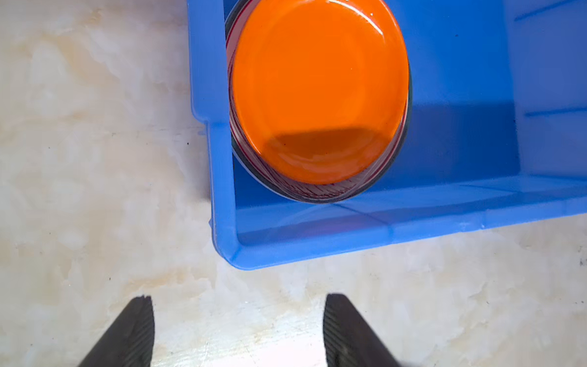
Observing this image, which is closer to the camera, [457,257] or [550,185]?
[550,185]

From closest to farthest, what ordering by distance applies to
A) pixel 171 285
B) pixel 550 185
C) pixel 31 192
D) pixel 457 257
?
pixel 31 192
pixel 171 285
pixel 550 185
pixel 457 257

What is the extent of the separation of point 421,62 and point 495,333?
26.9 centimetres

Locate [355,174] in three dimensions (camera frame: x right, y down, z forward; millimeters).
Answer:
(48, -9, 291)

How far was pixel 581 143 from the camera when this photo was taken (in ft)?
1.205

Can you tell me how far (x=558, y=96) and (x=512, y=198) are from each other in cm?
15.2

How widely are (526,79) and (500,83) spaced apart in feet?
0.078

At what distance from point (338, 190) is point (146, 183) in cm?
15.5

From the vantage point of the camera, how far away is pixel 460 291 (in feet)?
1.260

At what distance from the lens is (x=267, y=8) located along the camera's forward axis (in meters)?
0.234

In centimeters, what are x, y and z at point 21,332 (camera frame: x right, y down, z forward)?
(-19.3, 9.9, 22.0)

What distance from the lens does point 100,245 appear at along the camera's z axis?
0.237 metres

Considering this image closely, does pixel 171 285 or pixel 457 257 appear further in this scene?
pixel 457 257

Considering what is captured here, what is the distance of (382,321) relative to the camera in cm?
34.7

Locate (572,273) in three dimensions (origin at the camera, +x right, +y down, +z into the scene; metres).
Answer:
(0.303, 0.088, 0.451)

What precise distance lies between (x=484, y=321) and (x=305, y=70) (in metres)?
0.306

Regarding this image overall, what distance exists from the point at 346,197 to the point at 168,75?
0.175 meters

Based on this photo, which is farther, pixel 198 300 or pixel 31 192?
pixel 198 300

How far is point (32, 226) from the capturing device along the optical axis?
0.708 feet

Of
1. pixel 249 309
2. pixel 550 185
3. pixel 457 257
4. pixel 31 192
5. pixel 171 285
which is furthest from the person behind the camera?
pixel 457 257

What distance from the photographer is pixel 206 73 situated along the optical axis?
173 millimetres

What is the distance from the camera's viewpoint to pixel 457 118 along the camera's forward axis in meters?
0.372

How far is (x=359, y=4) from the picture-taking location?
26.7cm
